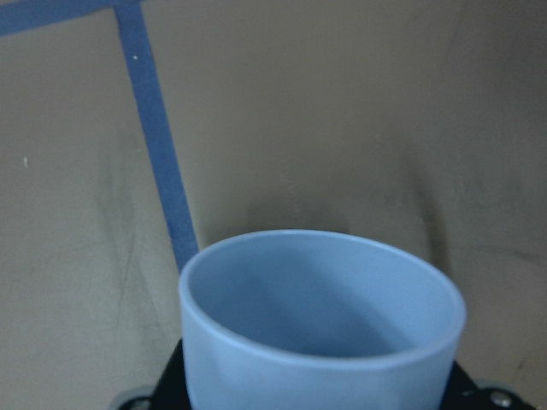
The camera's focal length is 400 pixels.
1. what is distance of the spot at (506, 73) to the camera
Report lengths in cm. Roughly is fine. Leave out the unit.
14
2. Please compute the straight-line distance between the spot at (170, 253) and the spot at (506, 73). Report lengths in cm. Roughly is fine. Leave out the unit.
14
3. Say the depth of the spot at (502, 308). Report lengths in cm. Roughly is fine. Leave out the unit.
16
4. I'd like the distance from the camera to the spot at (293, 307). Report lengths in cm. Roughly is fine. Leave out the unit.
15
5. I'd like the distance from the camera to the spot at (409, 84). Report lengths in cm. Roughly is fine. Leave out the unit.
15
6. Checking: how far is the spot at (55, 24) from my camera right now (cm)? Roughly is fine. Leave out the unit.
14
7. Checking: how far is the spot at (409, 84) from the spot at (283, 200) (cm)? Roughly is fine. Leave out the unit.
6
